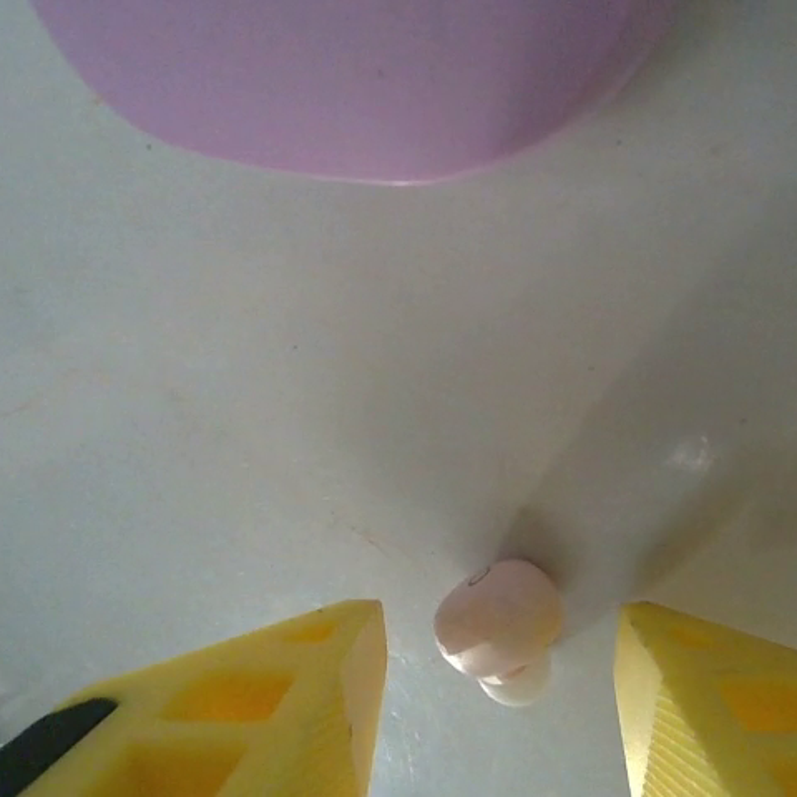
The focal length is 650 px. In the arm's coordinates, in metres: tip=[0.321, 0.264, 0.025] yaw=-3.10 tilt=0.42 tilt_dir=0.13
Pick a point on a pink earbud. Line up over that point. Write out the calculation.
Pink earbud: pixel (497, 615)
Spot straight below the gripper: (500, 631)
Gap right in the picture ≈ 0.000 m
Gap up in the picture ≈ 0.003 m
Picture right, in the arm's axes = (cos(yaw), sin(yaw)) = (cos(-3.10), sin(-3.10)) = (-0.999, -0.042)
Picture up, in the arm's axes = (-sin(yaw), cos(yaw)) = (0.042, -0.999)
Move = gap right × picture right + gap up × picture up = 0.000 × (-0.999, -0.042) + 0.003 × (0.042, -0.999) = (0.000, -0.003) m
New position = tip + move = (0.321, 0.264) + (0.000, -0.003) = (0.321, 0.261) m
Distance to move = √(0.000² + (-0.003)²) = 0.003 m
Lined up before the move (within 0.02 m)? 0.003 < 0.02, so yes
